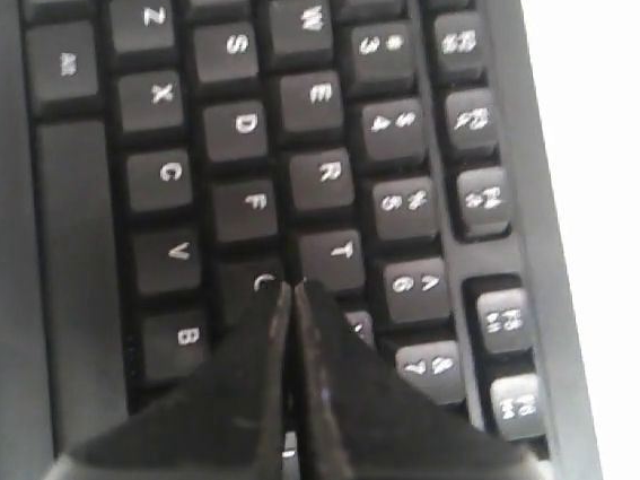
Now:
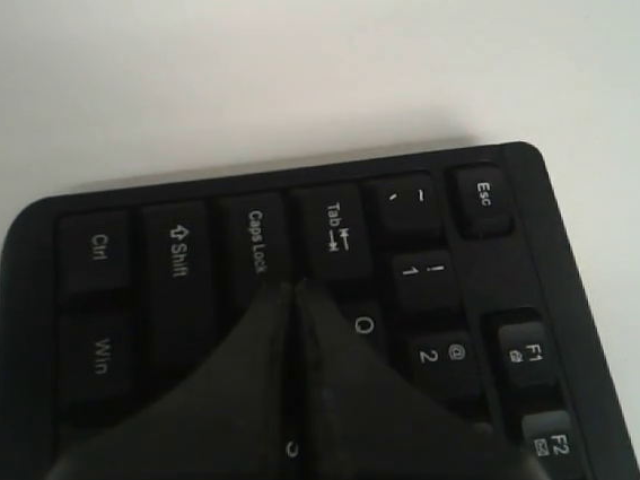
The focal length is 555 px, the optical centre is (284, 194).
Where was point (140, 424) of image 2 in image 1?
on the gripper
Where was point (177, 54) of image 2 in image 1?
out of view
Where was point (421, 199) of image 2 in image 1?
out of view
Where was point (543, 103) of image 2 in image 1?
out of view
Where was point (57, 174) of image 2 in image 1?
out of view
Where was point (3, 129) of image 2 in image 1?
out of view
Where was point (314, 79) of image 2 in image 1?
out of view
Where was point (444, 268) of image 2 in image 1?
out of view
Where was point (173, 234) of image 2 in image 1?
out of view
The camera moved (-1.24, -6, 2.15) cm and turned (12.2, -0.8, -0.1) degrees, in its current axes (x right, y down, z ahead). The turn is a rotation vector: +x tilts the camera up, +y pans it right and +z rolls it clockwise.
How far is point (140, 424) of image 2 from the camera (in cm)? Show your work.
Match in image 1: it moves with the camera, so can't triangulate
Depth by eye ≈ 6.2 cm
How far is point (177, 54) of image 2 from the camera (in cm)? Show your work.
Match in image 1: out of view, so can't triangulate
Depth by eye ≈ 16.9 cm
